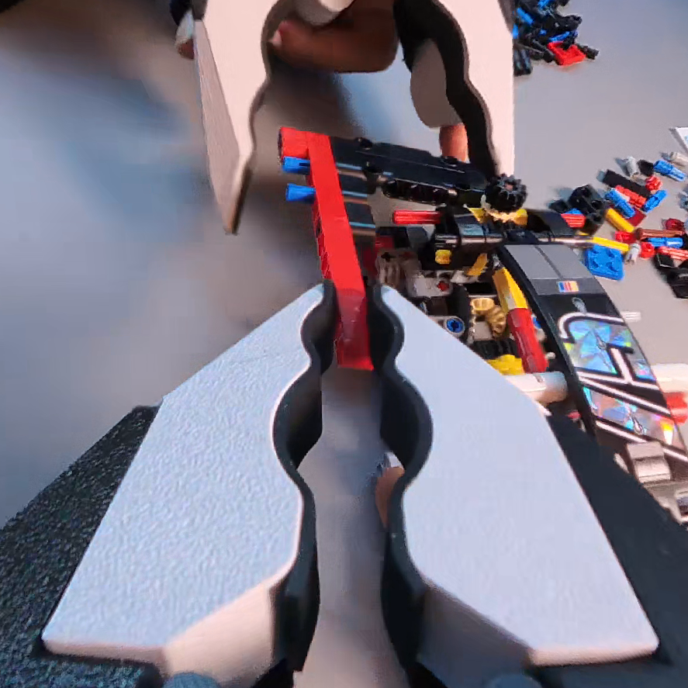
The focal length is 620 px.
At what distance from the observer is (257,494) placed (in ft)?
0.27

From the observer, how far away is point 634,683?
60mm

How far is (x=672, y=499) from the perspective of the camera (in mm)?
138

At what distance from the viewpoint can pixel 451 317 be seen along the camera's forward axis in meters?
0.19

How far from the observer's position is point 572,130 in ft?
1.06
